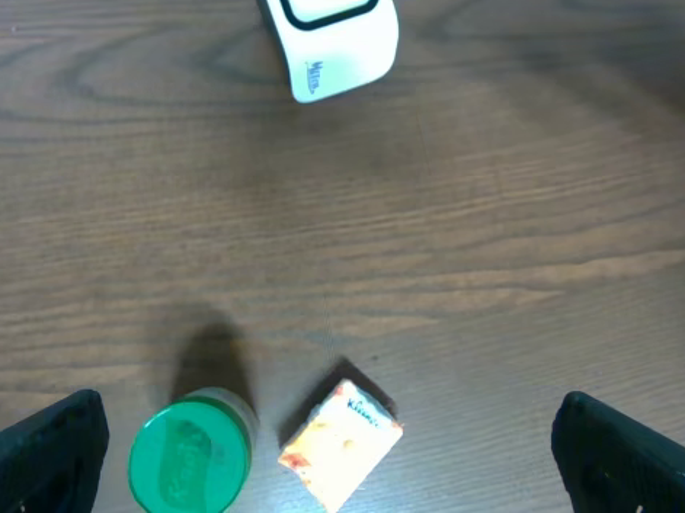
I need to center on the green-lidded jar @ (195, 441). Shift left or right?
left
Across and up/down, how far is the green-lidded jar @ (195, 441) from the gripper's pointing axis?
left 7.2 cm, down 13.5 cm
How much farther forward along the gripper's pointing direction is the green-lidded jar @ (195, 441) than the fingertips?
11.5 cm
